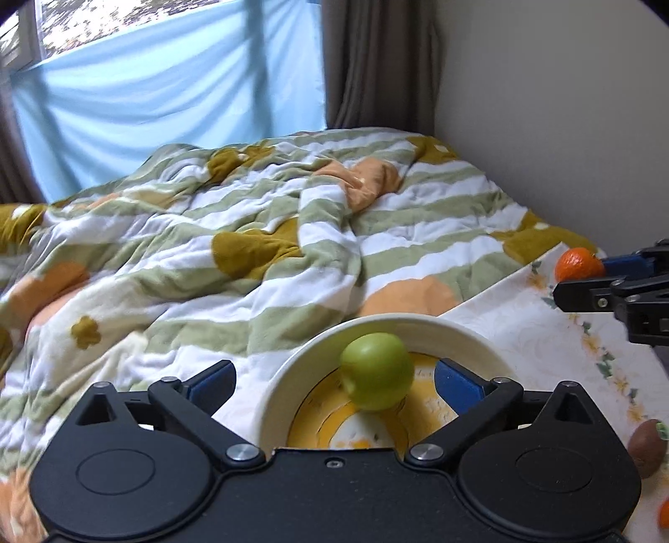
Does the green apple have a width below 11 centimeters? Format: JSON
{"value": true}
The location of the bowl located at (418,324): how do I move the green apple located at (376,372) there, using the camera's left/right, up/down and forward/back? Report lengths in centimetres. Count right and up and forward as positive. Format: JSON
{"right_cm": 3.7, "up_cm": 2.5, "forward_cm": 4.1}
